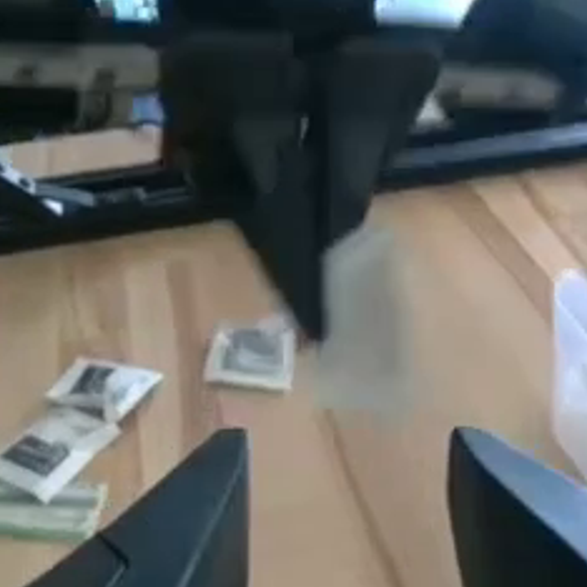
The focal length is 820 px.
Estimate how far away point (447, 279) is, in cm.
52.2
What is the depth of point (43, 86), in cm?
21.8
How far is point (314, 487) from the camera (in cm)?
39.2
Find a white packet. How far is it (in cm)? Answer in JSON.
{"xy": [38, 462], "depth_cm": 40.9}
